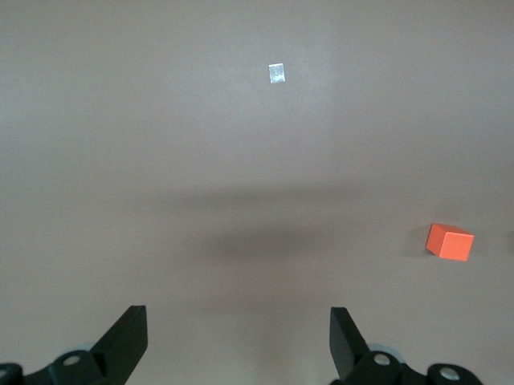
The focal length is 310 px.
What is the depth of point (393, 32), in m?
0.503
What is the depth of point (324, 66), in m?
0.516
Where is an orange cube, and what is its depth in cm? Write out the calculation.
Position in the image: (450, 241)
Endpoints: (445, 258), (453, 226)
Size in the image = sqrt((453 - 445)^2 + (258 - 226)^2) = 33 px
Real size ≈ 5.9 cm
Distance = focal length * real size / size in the image = 310 * 5.9 / 33 = 55.4 cm
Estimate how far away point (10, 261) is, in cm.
59.7
